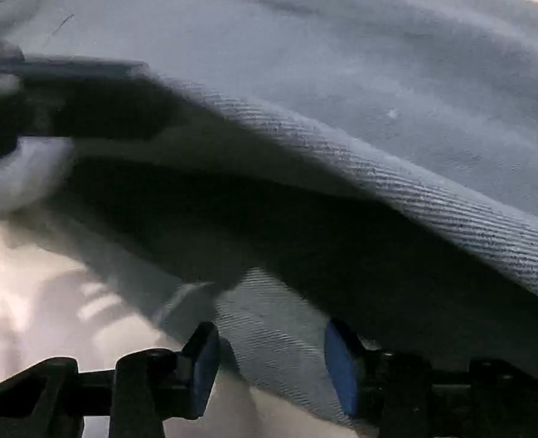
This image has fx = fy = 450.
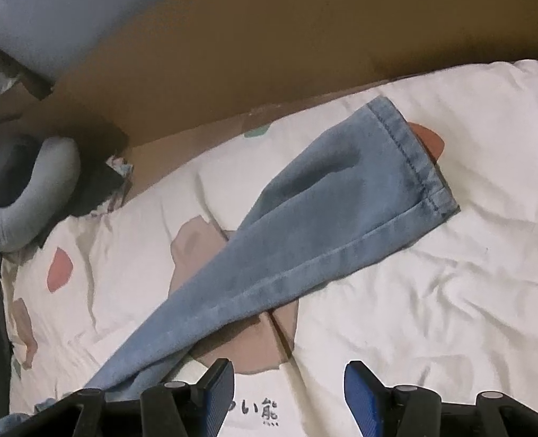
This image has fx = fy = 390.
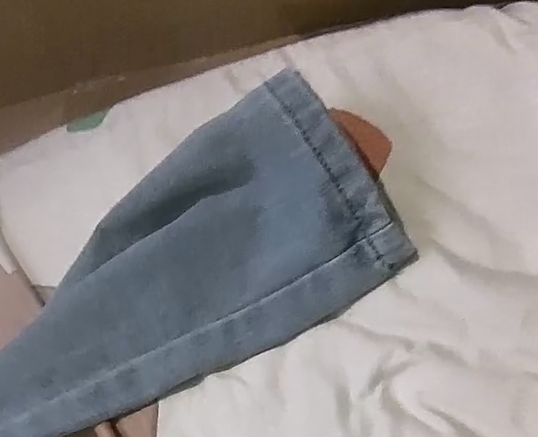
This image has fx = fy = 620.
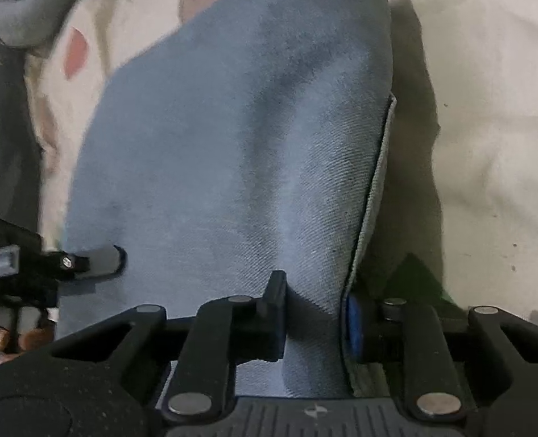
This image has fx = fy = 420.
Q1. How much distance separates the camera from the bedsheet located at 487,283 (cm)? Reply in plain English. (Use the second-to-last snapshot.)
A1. I'd estimate 30.9cm.

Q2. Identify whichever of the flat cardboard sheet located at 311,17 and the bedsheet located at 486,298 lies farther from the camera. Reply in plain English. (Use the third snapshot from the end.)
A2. The flat cardboard sheet is the farther one.

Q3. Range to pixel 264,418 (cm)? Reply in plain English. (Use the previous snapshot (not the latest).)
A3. The camera is 32.3cm from pixel 264,418.

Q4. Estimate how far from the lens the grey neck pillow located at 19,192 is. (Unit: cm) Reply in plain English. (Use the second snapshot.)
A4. The grey neck pillow located at 19,192 sits about 67.6cm away.

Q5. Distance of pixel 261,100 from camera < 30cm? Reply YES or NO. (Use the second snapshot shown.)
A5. NO

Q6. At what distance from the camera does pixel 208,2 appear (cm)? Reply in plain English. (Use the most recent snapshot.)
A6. Roughly 33.8cm from the viewpoint.

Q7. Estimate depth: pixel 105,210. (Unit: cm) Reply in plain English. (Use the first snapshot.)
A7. Roughly 24.1cm.

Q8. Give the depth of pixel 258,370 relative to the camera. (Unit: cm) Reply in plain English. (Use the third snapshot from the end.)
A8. 35.8cm or so.

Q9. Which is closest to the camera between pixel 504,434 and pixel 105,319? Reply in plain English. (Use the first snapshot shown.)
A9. That would be pixel 504,434.

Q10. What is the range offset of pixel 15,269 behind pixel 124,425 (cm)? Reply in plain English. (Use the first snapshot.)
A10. By about 19.8cm.

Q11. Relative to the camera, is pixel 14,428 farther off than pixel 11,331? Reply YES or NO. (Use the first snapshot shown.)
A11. NO

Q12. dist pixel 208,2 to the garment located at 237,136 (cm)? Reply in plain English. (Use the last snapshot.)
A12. That's roughly 22.7cm.

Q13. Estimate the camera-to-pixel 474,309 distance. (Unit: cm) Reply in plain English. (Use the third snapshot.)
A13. It's roughly 30.6cm from the lens.

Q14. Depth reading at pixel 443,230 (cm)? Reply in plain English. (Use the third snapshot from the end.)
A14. Estimated at 31.2cm.

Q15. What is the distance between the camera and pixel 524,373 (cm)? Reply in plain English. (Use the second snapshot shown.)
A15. Roughly 22.4cm.

